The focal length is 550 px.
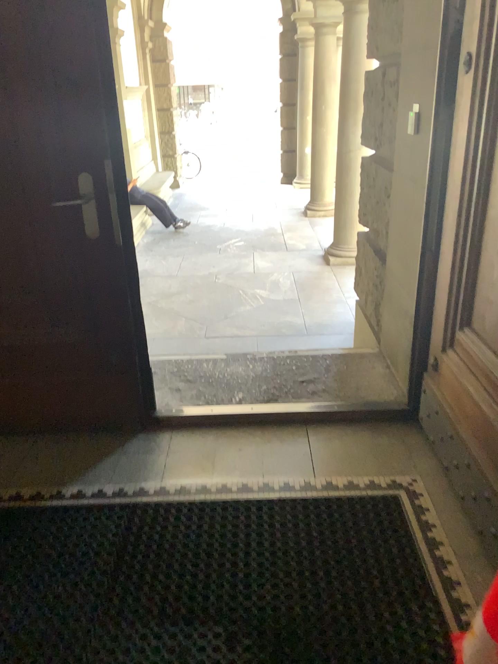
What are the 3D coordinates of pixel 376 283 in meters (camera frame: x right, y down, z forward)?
(0.78, -0.26, 3.37)

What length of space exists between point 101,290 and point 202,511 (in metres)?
0.93

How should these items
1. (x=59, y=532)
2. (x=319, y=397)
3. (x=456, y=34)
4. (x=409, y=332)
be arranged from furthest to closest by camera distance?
(x=319, y=397) > (x=409, y=332) > (x=59, y=532) > (x=456, y=34)

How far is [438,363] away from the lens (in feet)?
6.95

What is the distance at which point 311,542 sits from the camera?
1.85m

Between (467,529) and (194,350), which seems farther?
(194,350)

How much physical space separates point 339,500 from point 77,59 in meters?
1.79

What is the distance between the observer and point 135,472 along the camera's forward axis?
2.25 m

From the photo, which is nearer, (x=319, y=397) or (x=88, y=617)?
(x=88, y=617)

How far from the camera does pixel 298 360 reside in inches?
121

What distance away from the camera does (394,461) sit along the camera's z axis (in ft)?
7.31

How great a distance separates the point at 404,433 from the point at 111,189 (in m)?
1.58

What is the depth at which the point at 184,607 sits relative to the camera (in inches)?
64.8

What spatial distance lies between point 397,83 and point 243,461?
6.61 feet

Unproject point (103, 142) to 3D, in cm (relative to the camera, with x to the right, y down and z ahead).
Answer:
(-52, -65, 198)

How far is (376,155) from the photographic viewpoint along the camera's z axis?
324 cm

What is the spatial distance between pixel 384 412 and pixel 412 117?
1298mm

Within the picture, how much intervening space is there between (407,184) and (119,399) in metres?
1.63

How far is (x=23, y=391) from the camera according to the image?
7.70 ft

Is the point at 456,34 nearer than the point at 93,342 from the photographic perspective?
Yes

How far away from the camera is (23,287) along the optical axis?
2.19 meters

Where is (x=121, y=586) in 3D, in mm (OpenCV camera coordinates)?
(-395, 820, 1729)

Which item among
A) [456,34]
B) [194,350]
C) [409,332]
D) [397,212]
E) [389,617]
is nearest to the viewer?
[389,617]
